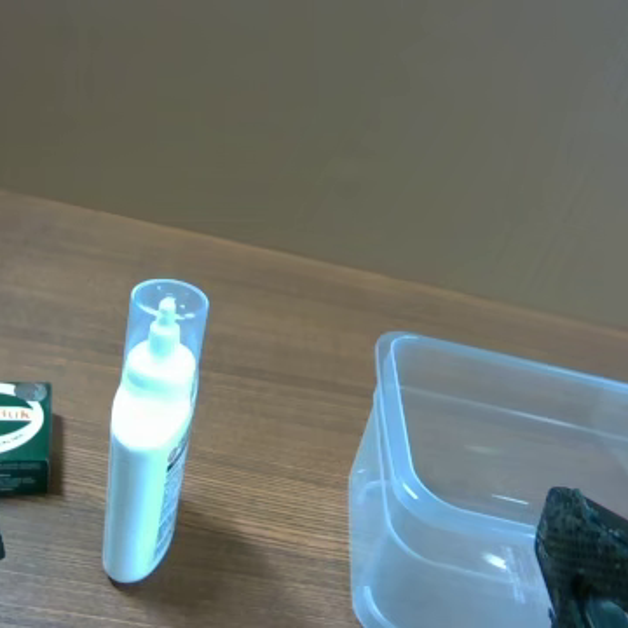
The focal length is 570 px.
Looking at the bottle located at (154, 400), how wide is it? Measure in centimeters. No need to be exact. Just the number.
3
